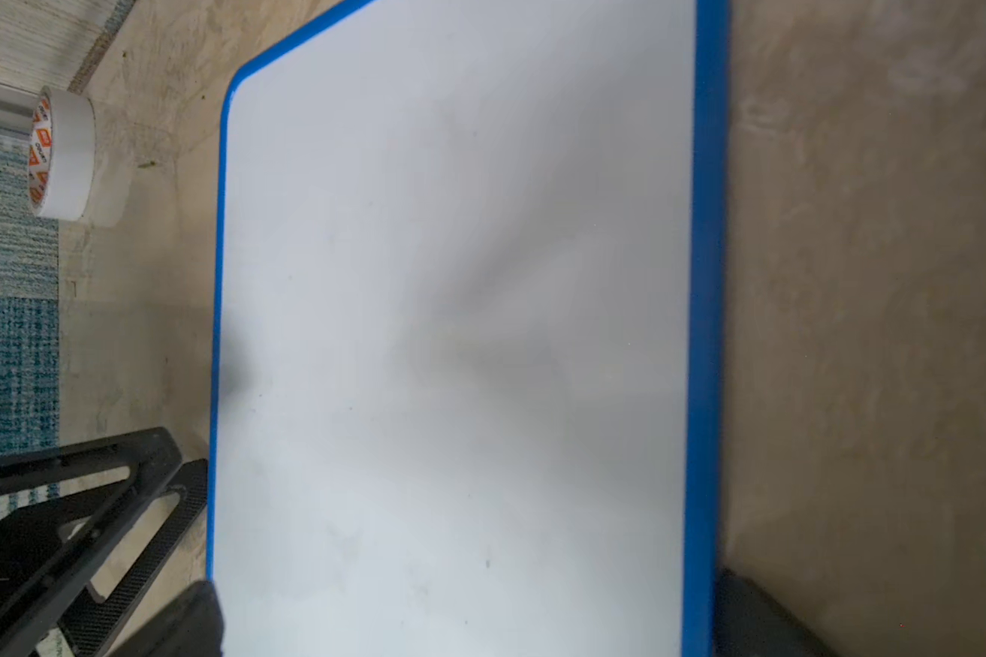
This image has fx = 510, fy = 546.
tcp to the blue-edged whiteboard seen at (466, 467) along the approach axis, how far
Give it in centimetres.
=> Estimated 4.6 cm.
